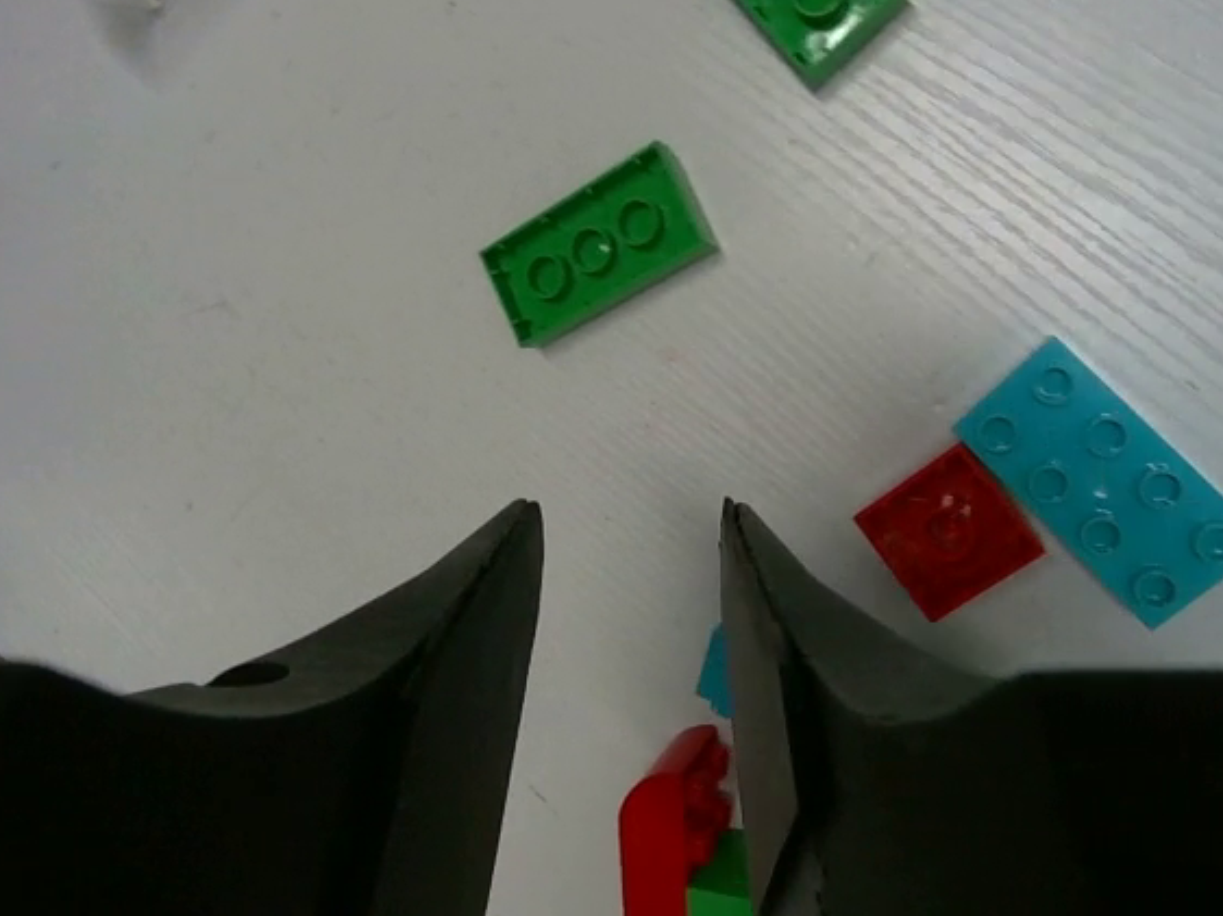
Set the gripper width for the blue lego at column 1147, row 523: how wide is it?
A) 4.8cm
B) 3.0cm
B
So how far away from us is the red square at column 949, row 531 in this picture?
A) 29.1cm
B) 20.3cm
B
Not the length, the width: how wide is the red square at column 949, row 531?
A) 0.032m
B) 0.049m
A
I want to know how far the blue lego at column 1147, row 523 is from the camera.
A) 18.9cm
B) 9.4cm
A
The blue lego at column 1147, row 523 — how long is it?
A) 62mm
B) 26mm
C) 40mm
A
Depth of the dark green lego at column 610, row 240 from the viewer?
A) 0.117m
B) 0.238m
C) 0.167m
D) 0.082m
B
